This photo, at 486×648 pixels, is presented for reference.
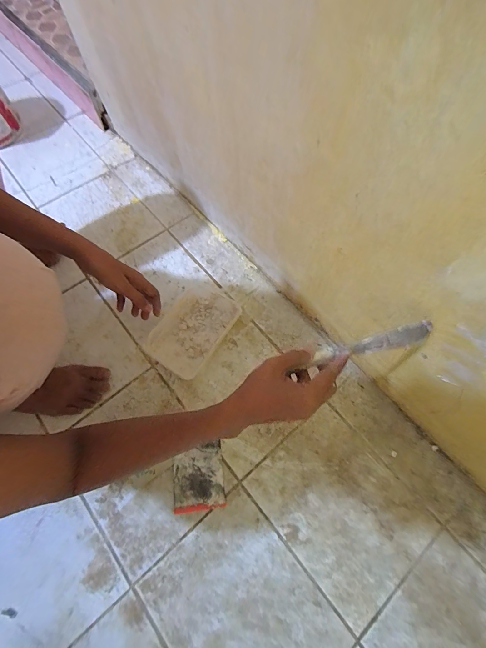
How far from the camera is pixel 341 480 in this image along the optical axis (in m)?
0.462

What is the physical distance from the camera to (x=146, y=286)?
18.86 inches

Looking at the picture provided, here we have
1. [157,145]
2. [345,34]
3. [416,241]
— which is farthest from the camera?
[157,145]

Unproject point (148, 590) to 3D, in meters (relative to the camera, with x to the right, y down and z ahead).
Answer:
(-0.134, 0.377, 0.404)

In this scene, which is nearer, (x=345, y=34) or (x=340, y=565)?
(x=345, y=34)

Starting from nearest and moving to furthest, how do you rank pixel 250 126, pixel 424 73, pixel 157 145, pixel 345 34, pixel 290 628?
pixel 424 73 < pixel 345 34 < pixel 250 126 < pixel 290 628 < pixel 157 145

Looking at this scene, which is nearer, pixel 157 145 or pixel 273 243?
pixel 273 243

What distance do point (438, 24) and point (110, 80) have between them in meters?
0.682

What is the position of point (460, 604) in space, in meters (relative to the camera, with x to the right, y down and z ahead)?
(0.308, 0.398, 0.404)

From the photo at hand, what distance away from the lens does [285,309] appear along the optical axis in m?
0.581

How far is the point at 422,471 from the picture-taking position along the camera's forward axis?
467 mm

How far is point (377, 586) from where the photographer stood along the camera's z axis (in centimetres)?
41.2

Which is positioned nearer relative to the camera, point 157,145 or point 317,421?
point 317,421

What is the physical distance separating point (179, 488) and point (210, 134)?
55.0cm

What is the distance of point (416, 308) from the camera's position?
0.334 meters

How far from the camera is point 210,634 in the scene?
38.7 cm

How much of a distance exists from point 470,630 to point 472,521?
0.435ft

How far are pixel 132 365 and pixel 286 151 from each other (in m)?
0.428

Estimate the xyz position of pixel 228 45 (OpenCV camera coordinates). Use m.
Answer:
(-0.015, -0.301, 0.308)

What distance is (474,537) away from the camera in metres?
0.434

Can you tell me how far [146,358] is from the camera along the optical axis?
0.538 meters

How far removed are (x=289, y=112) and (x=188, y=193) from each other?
420mm

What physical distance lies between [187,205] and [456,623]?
0.869m
